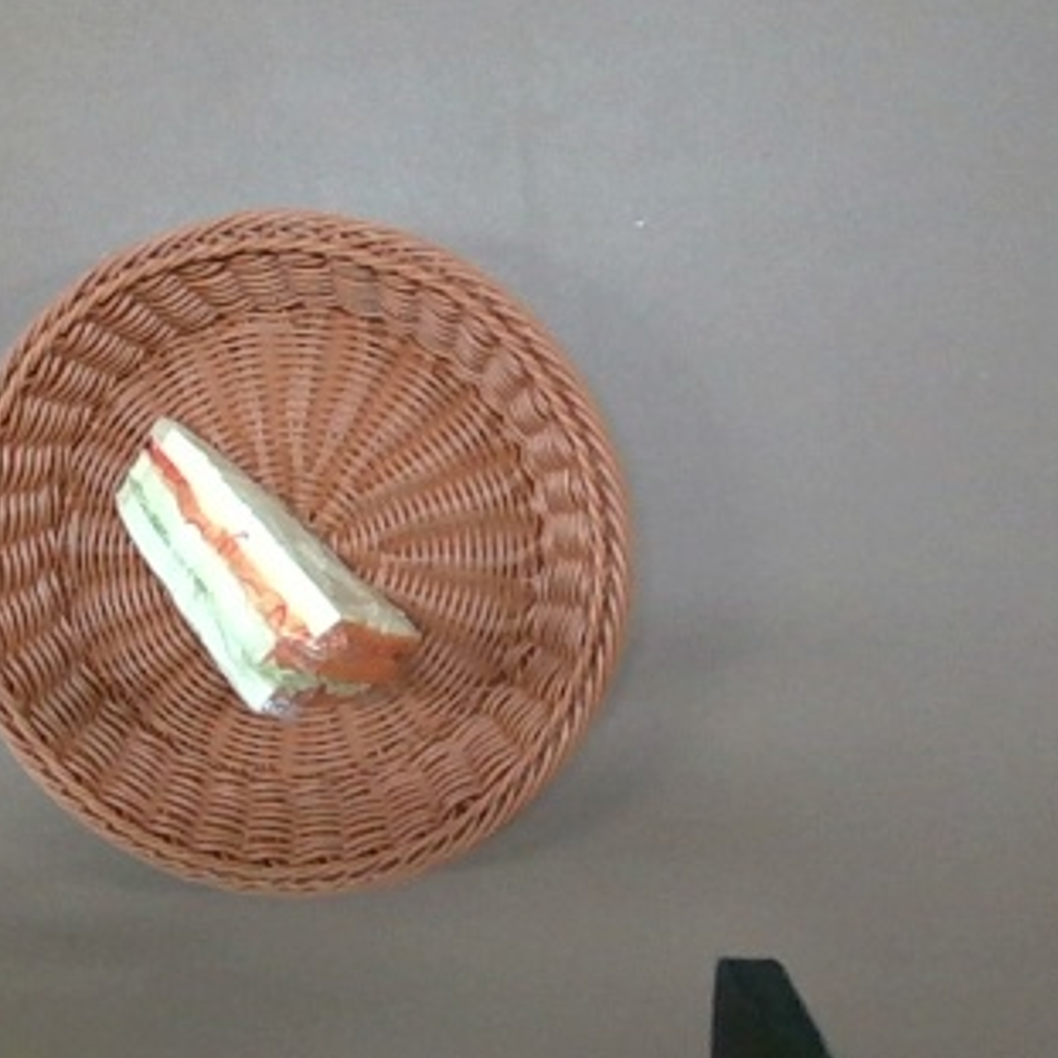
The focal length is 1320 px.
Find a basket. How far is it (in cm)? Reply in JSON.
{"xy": [460, 406], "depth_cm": 59.4}
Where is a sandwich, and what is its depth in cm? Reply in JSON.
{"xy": [260, 569], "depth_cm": 51.4}
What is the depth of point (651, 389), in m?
0.61
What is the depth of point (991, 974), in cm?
64.1
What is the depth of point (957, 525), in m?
0.61
